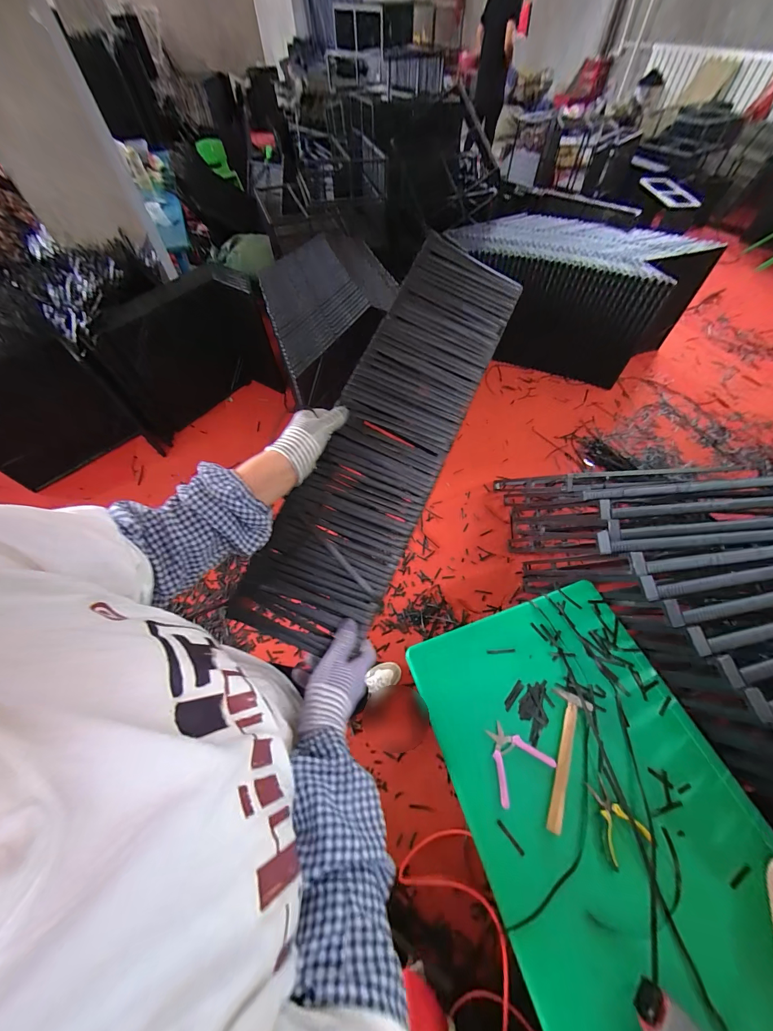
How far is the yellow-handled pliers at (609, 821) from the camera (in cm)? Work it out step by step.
Edge pixels: (590, 786), (617, 869)
True size across the view ≈ 18.1 cm
Size in the image = √((617 − 590)² + (869 − 786)²) = 87 px
Focal length ≈ 340 px
Depth = focal length × true size / size in the image = 340 × 18.1 / 87 = 70.7 cm
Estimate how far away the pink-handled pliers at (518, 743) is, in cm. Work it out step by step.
Edge pixels: (496, 722), (506, 809)
True size across the view ≈ 19.9 cm
Size in the image = √((506 − 496)² + (809 − 722)²) = 88 px
Depth = focal length × true size / size in the image = 340 × 19.9 / 88 = 76.9 cm
